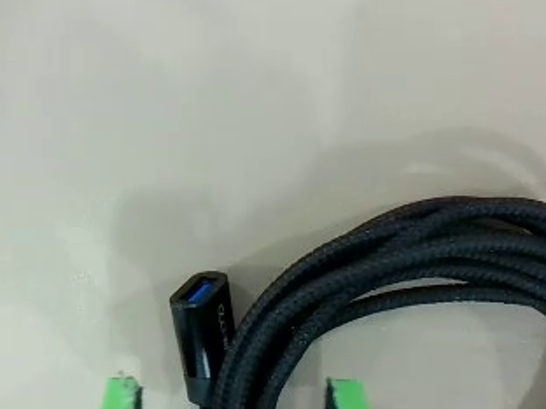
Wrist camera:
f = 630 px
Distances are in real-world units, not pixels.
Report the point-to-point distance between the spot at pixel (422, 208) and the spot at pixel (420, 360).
4.5 cm
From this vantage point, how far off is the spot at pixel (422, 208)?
14.4 cm
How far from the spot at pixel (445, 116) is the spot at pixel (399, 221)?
2.8 cm
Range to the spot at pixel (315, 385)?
16.5 cm
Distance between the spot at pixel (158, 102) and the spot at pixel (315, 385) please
8.4 cm
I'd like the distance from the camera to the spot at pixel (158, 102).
14.7 cm
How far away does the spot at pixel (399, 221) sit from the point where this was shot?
14.2 cm
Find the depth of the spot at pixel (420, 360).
16.3 cm
